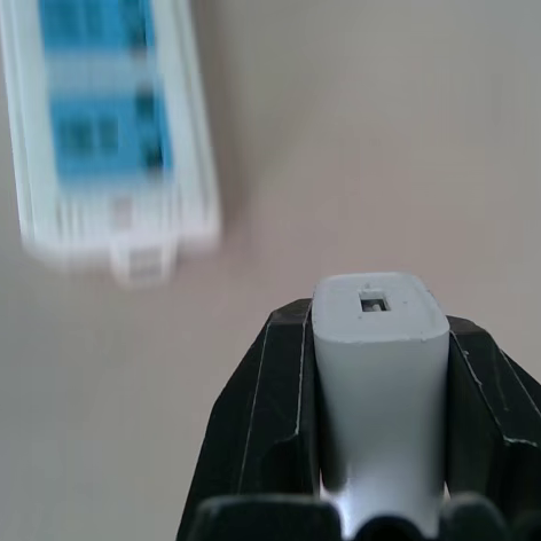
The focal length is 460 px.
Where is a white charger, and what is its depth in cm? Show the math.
Position in the image: (377, 367)
Edges: (322, 405), (445, 403)
Apparent size = √((445 - 322)² + (405 - 403)²) = 123 px
Physical size ≈ 2.0 cm
Depth = focal length · physical size / apparent size = 460 · 2.0 / 123 = 7.5 cm
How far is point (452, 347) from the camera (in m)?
0.077
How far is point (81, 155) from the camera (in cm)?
14.6
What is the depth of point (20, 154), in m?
0.143
